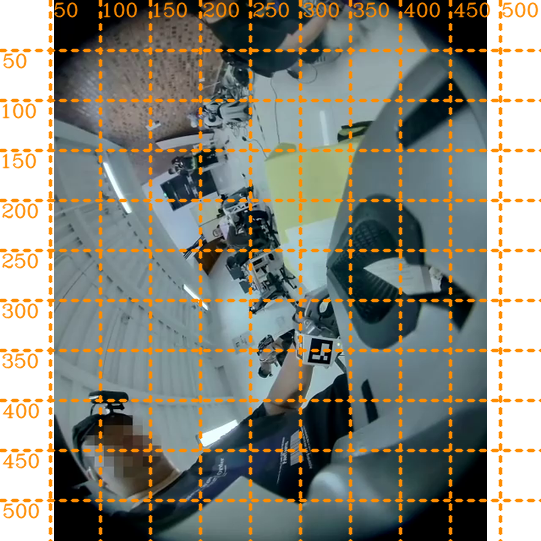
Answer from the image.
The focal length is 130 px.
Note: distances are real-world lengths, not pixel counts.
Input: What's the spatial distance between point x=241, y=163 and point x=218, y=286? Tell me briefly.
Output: Close to 4.47 m.
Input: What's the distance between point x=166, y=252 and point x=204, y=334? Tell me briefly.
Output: I get 2.79 m.
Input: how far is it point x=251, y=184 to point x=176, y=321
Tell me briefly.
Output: About 3.33 m apart.
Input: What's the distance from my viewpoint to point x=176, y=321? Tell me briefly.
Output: Looks like 2.31 m.
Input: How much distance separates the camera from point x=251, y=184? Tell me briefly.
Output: 2.36 m or so.
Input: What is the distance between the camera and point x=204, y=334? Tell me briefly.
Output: About 3.56 m from the camera.
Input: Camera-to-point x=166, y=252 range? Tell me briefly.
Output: It's 3.27 m away.
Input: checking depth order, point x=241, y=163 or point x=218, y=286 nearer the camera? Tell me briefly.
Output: Looks like point x=241, y=163.
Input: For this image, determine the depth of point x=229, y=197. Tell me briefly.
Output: Point x=229, y=197 sits about 2.39 m away.
